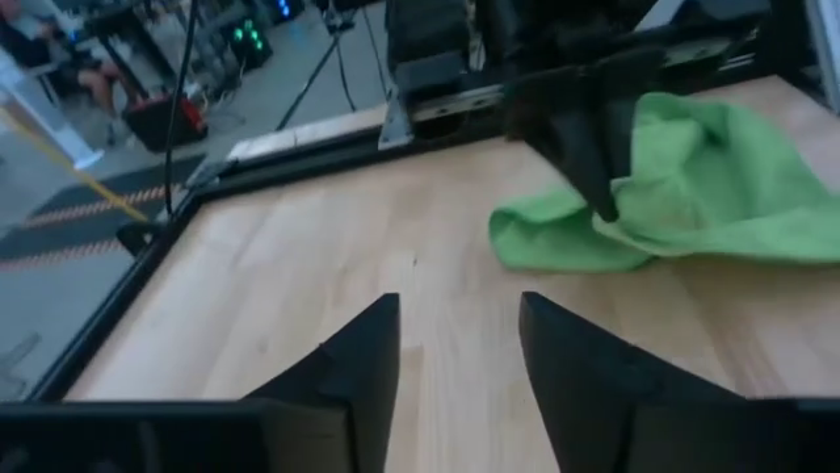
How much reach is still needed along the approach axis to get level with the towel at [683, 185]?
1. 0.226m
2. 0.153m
1.

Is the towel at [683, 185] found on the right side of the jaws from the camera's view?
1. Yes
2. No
1.

